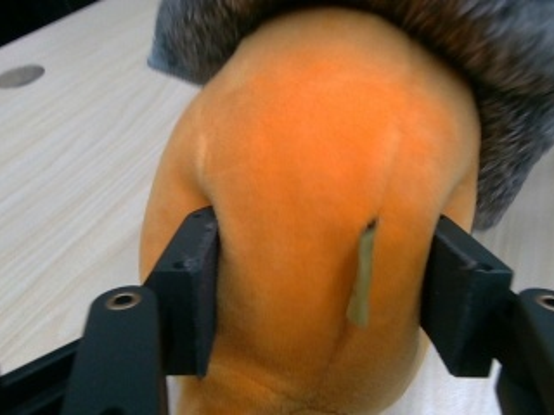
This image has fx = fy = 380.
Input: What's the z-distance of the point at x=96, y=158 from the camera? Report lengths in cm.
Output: 28.7cm
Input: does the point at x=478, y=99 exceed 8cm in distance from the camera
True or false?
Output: true
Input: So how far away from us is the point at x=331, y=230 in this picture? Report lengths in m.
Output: 0.075m
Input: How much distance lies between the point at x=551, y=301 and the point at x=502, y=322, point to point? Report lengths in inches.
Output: 0.4in
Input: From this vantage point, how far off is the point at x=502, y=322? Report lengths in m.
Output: 0.069m
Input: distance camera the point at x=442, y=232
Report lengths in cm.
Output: 8.3cm
